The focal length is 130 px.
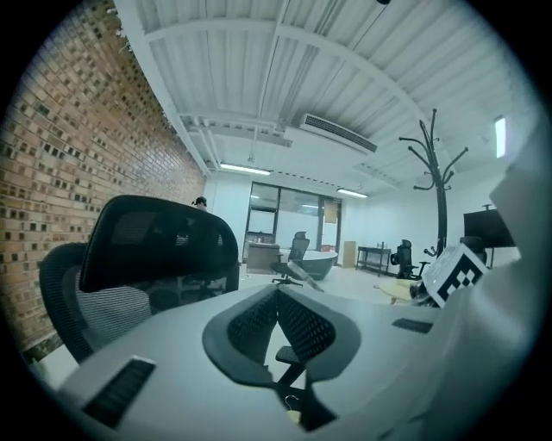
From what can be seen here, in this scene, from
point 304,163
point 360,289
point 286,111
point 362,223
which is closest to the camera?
point 286,111

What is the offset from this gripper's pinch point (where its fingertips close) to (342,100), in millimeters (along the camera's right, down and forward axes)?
(1230, -2294, 1800)

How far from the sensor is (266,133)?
10.506 feet

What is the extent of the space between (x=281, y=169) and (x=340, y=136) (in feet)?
10.306

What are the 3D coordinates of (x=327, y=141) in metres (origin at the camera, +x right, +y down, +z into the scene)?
(1.085, -1.661, 2.645)

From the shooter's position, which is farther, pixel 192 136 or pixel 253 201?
pixel 253 201

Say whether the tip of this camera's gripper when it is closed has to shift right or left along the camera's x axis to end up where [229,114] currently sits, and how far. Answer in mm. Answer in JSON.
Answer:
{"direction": "left", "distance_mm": 1078}

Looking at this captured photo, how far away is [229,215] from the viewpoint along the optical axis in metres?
5.370

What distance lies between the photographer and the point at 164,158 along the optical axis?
2046 mm

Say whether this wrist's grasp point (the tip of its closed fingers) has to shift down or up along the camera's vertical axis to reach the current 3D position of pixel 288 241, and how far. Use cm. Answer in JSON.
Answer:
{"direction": "down", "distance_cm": 124.6}

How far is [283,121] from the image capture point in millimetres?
2704

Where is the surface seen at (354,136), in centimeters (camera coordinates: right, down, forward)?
(166.3, -173.0, 239.6)

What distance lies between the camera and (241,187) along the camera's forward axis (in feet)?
18.536

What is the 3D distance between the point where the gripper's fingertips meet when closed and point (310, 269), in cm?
449.1

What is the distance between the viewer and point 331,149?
2903mm

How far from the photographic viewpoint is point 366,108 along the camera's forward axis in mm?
1919

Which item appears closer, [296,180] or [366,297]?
[366,297]

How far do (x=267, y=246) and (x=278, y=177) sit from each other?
3.124m

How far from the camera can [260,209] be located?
598.8cm

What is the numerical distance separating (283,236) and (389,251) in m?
4.951

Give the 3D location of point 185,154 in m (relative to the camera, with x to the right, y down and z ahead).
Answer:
(-2.526, -1.617, 2.880)

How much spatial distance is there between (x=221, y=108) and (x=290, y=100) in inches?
60.93

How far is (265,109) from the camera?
241.4 centimetres

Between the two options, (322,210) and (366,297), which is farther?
(322,210)

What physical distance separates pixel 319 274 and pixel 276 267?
1.821 m

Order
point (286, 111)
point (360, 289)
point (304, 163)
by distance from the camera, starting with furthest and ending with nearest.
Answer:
point (304, 163)
point (360, 289)
point (286, 111)

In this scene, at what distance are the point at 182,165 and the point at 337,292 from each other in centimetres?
555.5
